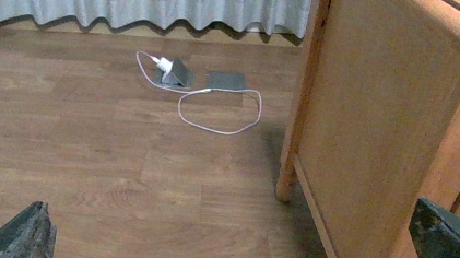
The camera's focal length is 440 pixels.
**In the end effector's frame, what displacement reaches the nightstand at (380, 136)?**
20.6 cm right; 17.0 cm down; 32.9 cm forward

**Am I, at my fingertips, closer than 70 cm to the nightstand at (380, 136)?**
yes

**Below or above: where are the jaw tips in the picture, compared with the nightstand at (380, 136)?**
below

